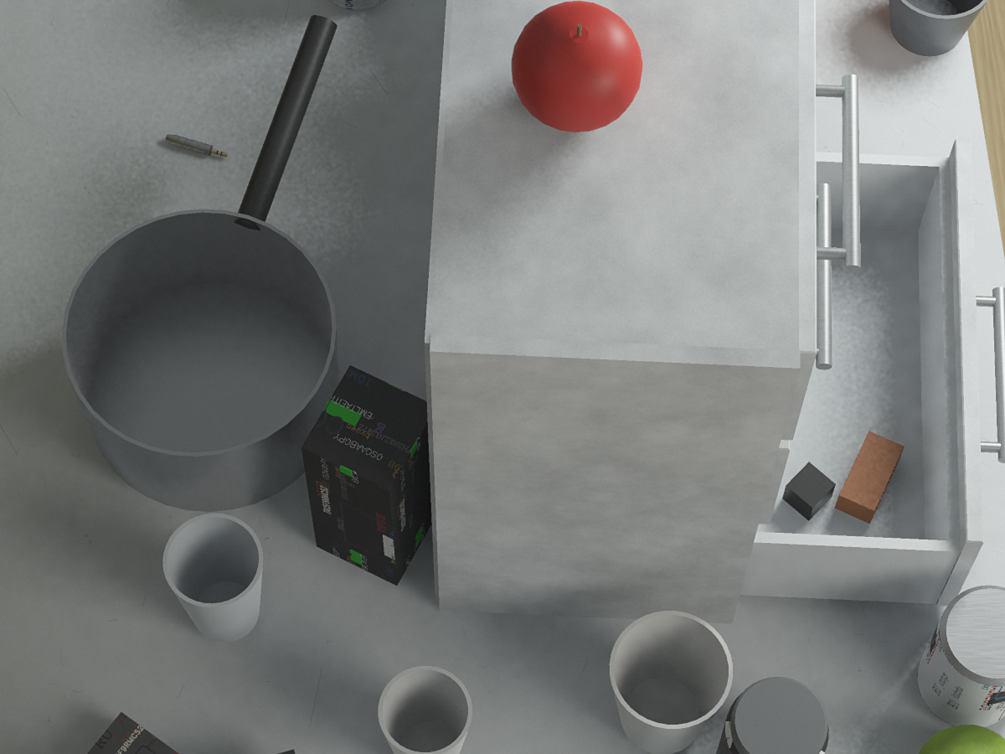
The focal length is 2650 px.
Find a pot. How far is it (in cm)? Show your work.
Pixel: (209, 337)
Opposite edges: (88, 264), (314, 263)
Apparent size = √((314 − 88)² + (264 − 263)²) = 226 px
Real size ≈ 16.7 cm
Distance = focal length × real size ÷ apparent size = 2650 × 16.7 ÷ 226 = 195.8 cm
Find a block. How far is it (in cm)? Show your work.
Pixel: (869, 477)
Opposite edges: (851, 515), (886, 439)
Apparent size = √((886 − 851)² + (515 − 439)²) = 84 px
Real size ≈ 6.4 cm
Distance = focal length × real size ÷ apparent size = 2650 × 6.4 ÷ 84 = 201.9 cm
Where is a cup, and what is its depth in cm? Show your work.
Pixel: (425, 711)
Opposite edges: (378, 710), (471, 710)
Apparent size = 471 − 378 = 93 px
Real size ≈ 6.5 cm
Distance = focal length × real size ÷ apparent size = 2650 × 6.5 ÷ 93 = 185.2 cm
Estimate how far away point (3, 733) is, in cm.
192.5
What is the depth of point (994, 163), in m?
2.88
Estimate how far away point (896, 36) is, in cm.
216.7
